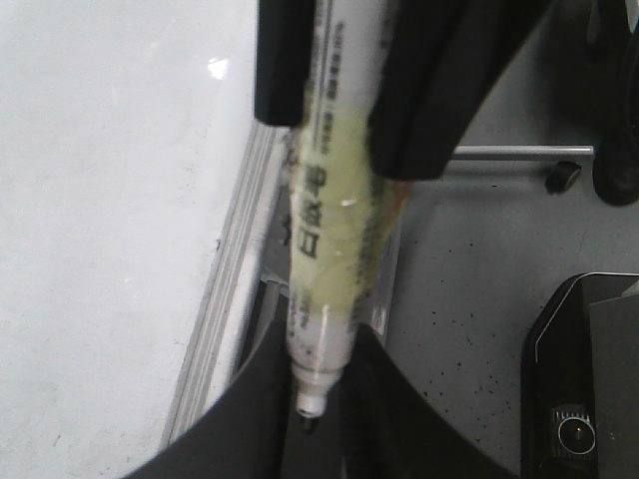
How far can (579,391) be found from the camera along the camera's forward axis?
0.754m

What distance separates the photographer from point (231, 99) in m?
0.219

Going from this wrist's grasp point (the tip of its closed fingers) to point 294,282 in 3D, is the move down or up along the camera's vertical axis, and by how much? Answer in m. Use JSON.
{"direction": "up", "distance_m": 0.021}

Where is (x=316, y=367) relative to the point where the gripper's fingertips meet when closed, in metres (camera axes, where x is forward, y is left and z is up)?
(-0.019, 0.000, 0.004)

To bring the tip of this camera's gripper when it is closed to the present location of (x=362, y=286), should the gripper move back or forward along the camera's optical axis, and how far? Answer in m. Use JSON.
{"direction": "back", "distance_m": 0.023}

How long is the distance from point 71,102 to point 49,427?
11.2 centimetres

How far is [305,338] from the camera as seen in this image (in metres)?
0.095

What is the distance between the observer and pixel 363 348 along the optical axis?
98 mm

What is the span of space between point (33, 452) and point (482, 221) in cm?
95.7

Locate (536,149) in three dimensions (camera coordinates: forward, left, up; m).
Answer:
(0.998, -0.436, 0.142)

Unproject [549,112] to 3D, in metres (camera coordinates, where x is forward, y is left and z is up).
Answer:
(1.048, -0.484, 0.227)

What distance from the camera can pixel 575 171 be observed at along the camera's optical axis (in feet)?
3.184

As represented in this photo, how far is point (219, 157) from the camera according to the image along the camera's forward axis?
210 mm

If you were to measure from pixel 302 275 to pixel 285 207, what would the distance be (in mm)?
120

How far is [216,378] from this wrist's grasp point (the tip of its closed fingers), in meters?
0.080

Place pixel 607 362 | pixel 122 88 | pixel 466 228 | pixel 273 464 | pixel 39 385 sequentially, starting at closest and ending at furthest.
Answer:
pixel 273 464 → pixel 39 385 → pixel 122 88 → pixel 607 362 → pixel 466 228

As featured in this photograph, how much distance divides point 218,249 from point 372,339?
107 mm

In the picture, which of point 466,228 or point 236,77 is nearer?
point 236,77

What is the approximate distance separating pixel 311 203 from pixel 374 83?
0.023m

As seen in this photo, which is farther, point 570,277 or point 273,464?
point 570,277

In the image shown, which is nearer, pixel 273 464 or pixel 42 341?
pixel 273 464

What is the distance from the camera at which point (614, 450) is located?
0.664 metres

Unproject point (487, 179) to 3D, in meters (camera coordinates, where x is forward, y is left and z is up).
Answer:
(1.043, -0.354, 0.086)

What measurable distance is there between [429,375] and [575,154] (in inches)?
20.13

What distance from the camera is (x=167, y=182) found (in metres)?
0.194

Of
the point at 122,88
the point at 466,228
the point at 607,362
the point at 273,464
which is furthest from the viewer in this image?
the point at 466,228

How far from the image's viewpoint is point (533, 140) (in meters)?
1.033
